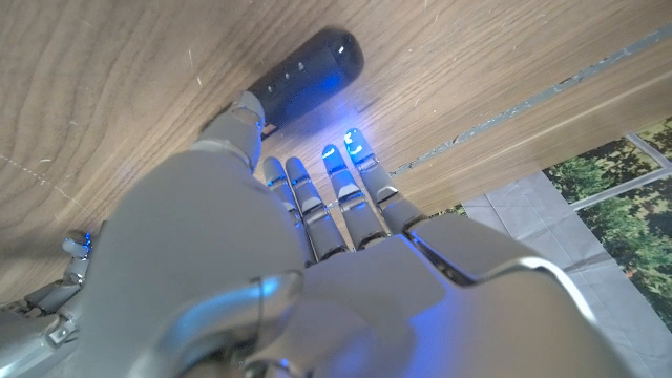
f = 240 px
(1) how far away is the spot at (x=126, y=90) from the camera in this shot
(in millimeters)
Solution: 151mm
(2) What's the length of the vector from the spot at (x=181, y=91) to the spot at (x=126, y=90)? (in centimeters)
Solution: 3cm
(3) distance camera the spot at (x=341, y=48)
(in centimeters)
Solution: 15cm
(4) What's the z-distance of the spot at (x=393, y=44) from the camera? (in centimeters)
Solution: 17cm
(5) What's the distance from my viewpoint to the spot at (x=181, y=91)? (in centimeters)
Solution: 16cm
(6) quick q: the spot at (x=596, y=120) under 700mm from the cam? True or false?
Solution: True
